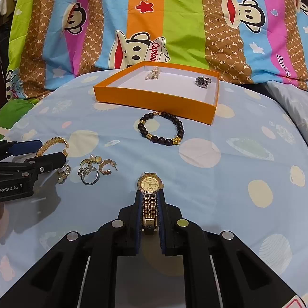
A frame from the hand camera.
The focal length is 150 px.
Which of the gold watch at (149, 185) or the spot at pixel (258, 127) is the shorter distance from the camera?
The gold watch at (149, 185)
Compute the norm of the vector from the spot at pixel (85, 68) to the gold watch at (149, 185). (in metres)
0.584 meters
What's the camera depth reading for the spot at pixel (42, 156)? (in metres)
0.123 meters
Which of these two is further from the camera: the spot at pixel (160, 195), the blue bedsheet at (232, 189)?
The blue bedsheet at (232, 189)
